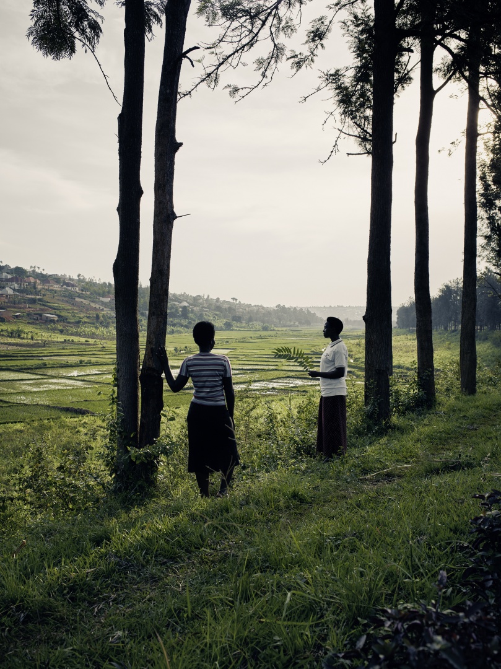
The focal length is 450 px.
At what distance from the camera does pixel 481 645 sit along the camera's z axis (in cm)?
113

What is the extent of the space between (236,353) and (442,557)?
177 feet

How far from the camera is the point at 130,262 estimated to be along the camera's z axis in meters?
5.80

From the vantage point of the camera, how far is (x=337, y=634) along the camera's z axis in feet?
6.39

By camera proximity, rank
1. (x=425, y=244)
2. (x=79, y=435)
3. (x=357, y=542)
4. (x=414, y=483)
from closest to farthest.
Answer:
(x=357, y=542) < (x=414, y=483) < (x=425, y=244) < (x=79, y=435)

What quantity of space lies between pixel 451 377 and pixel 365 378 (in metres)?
8.08

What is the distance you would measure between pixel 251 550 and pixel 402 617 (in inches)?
65.1

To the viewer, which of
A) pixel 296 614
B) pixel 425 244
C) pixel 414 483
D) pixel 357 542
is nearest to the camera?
pixel 296 614

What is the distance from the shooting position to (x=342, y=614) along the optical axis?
207cm

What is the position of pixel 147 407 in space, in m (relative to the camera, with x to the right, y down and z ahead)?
(-1.27, 0.91, 5.53)

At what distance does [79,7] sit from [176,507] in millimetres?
6740

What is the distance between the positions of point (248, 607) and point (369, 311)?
6558mm

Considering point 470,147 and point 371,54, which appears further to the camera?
point 470,147

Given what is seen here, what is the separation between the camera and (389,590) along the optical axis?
2189 mm

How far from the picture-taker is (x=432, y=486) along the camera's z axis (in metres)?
3.66

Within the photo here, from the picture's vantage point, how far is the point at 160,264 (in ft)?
18.6

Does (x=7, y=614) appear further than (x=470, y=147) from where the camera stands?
No

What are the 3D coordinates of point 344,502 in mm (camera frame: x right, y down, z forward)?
(770, 1375, 3650)

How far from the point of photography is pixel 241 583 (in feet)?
8.00

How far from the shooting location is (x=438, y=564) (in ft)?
7.84

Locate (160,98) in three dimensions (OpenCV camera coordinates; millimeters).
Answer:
(-1185, -3109, 5891)

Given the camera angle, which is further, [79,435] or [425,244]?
[79,435]

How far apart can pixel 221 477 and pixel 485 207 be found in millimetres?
15388
